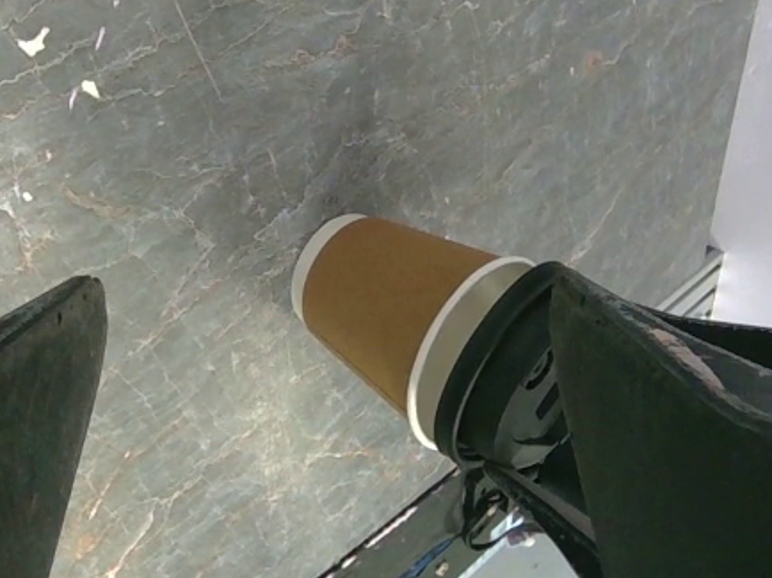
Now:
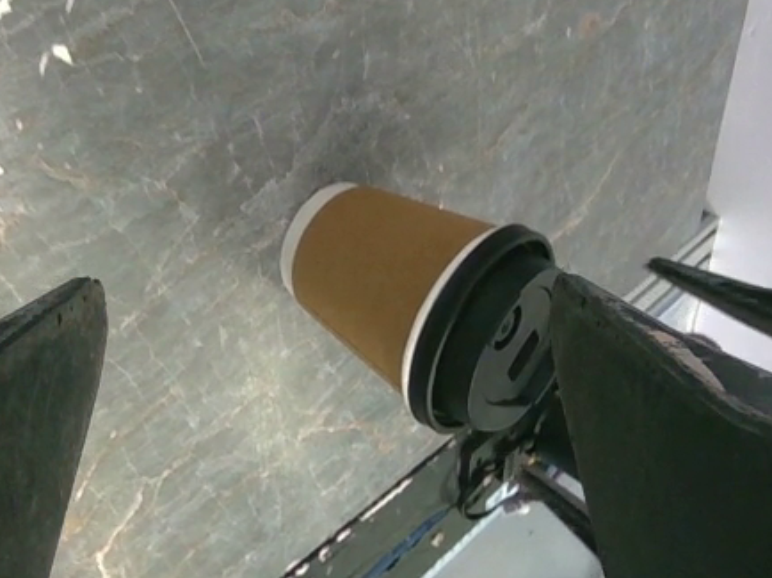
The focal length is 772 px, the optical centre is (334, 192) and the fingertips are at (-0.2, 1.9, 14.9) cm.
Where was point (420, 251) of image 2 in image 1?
[426, 280]
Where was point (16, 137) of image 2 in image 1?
[45, 167]
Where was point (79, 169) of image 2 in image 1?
[103, 198]
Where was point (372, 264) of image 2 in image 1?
[380, 291]
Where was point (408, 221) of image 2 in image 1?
[415, 251]
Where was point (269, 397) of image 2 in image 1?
[278, 422]
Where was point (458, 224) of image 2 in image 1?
[463, 254]
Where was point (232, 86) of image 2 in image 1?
[248, 120]
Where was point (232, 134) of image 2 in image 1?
[247, 166]
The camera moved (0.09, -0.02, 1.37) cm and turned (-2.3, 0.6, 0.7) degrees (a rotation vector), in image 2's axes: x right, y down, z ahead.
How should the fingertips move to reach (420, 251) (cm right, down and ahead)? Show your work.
Match in image 1: (426, 280)
Lens distortion: small
Without the rotation = (426, 280) rotated by (2.3, -0.6, -0.7) degrees = (418, 248)
Disparity in y = 248 - 251 = -3 px, too small to triangulate
Estimated depth: about 29.5 cm
Right of the camera = (x - centre x) * depth / focal length = (420 - 334) * 29.5 / 772 = 3.3 cm
Down from the camera = (y - centre y) * depth / focal length = (251 - 192) * 29.5 / 772 = 2.3 cm
Offset = (right, down, depth) - fingertips = (3.3, 2.3, 29.5) - (-0.2, 1.9, 14.9) = (3.5, 0.4, 14.6) cm
Would the fingertips close on that exact spot? no
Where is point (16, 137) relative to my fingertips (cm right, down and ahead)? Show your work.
Match in image 1: (45, 167)
Lens distortion: small
Without the rotation = (45, 167) rotated by (2.3, -0.6, -0.7) degrees = (35, 139)
Disparity in x = 35 - 16 = 19 px
Pixels from centre = 35 - 334 = -299 px
Depth = (focal length * move right - pixels from centre * move ahead) / disparity = (772 * 0.09 - (-299) * 1.37) / 19 = (69.48 - (-409.63)) / 19 = 479.11 / 19 = 25.2 cm
Right of the camera = (x - centre x) * depth / focal length = (16 - 334) * 25.2 / 772 = -10.4 cm
Down from the camera = (y - centre y) * depth / focal length = (137 - 192) * 25.2 / 772 = -1.8 cm
Offset = (right, down, depth) - fingertips = (-10.4, -1.8, 25.2) - (-0.2, 1.9, 14.9) = (-10.2, -3.7, 10.3) cm
Would the fingertips close on that exact spot? no
